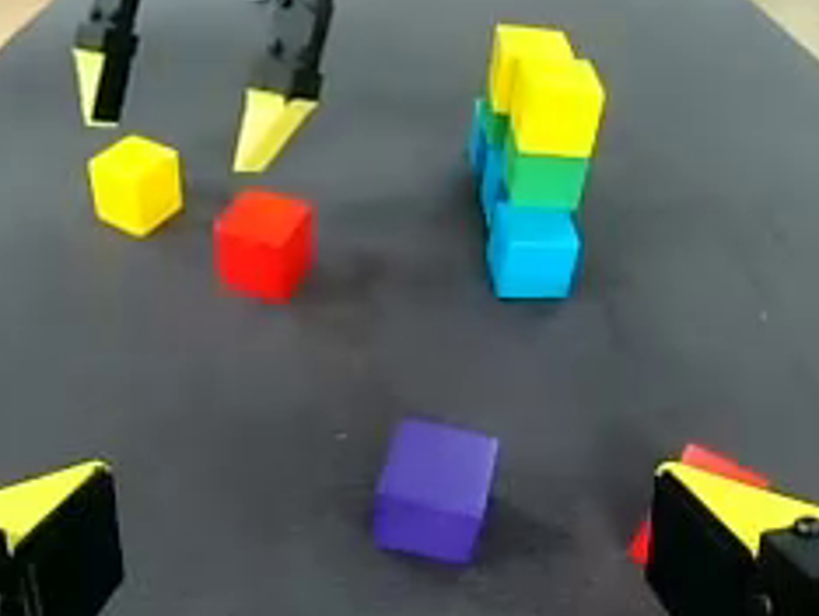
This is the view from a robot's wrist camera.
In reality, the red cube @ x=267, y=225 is 4 cm wide.
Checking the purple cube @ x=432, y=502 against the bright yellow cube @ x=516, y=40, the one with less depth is the purple cube.
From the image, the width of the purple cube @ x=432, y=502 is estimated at 3 cm.
